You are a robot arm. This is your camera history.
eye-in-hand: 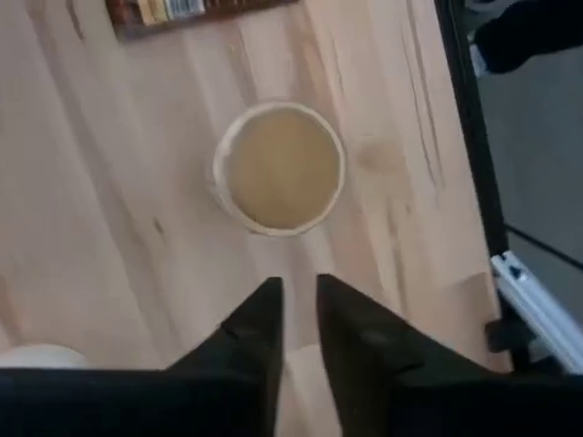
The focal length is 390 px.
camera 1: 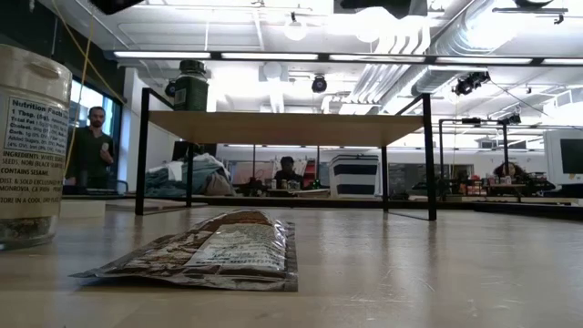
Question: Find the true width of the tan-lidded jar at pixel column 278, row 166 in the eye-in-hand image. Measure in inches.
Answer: ~2.3 inches

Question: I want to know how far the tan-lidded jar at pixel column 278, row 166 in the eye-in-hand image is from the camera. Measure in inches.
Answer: ~6.7 inches

